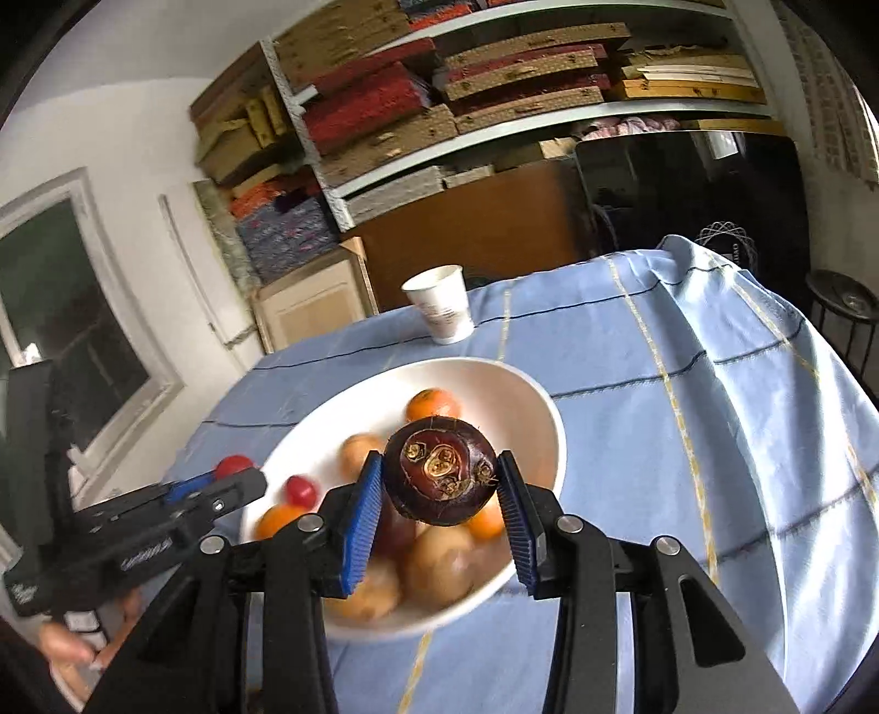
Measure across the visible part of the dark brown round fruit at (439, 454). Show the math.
Physical size ≈ 3.7 cm
Edge pixels: (439, 416), (439, 525)
Apparent size = 525 - 416 = 109 px
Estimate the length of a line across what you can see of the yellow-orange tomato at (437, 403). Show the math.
Physical size ≈ 4.1 cm
Edge pixels: (406, 406), (458, 402)
Apparent size = √((458 - 406)² + (406 - 402)²) = 52 px
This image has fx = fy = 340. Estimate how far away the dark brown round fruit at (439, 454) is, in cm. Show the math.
Distance from the camera = focal length × physical size / apparent size = 340 × 3.7 / 109 = 11.5 cm
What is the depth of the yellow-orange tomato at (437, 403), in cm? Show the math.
Distance from the camera = focal length × physical size / apparent size = 340 × 4.1 / 52 = 26.8 cm
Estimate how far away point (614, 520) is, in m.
0.168
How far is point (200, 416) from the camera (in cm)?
117.7
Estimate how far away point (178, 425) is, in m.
1.072
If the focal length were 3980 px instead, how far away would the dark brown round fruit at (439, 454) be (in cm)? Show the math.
Distance from the camera = focal length × physical size / apparent size = 3980 × 3.7 / 109 = 135.1 cm
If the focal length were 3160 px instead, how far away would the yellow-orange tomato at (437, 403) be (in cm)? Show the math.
Distance from the camera = focal length × physical size / apparent size = 3160 × 4.1 / 52 = 249.2 cm
